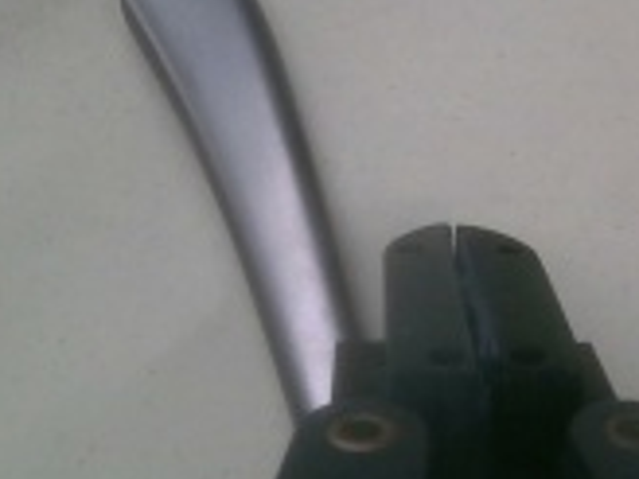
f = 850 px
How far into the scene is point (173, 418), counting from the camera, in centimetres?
around 11.3 centimetres
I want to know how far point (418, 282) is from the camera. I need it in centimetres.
around 8.9 centimetres
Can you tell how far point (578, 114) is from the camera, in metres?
around 0.124 metres
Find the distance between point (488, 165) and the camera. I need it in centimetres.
around 12.2 centimetres
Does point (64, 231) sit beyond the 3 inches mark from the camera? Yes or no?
yes
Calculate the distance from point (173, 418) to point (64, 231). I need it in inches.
around 1.2 inches
